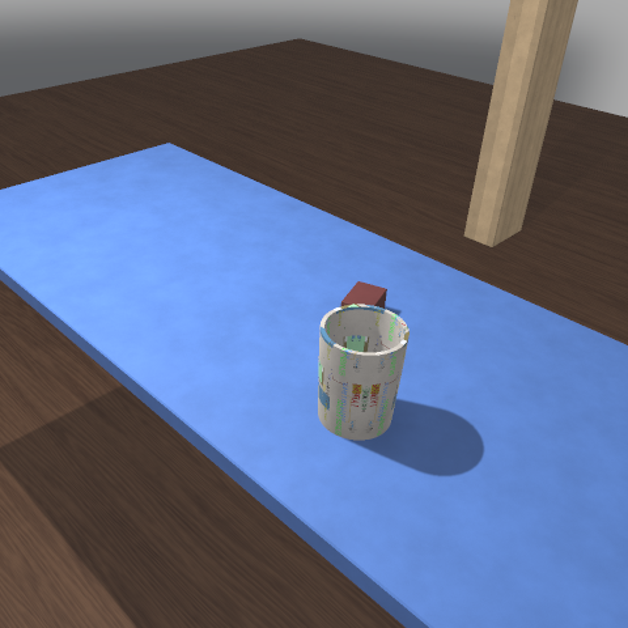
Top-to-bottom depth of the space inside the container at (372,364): 125 mm
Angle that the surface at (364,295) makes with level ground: 0 degrees
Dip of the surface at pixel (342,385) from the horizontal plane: 88 degrees
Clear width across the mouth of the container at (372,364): 88 mm
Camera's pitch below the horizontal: 34 degrees
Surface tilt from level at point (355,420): 87 degrees
